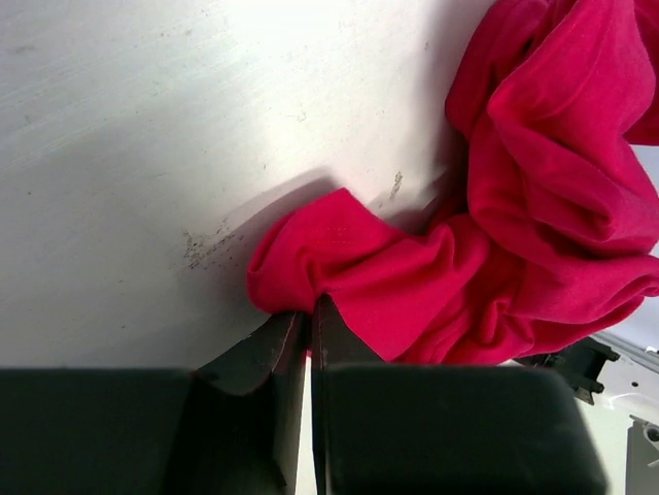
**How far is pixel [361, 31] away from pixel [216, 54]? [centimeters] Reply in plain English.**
Straight line: 4.9 cm.

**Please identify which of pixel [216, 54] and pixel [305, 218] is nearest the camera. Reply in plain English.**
pixel [216, 54]

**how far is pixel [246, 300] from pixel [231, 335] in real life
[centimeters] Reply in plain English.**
I get 1.2 cm.

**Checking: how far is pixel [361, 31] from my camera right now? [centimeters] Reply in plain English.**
11.0 cm or so.

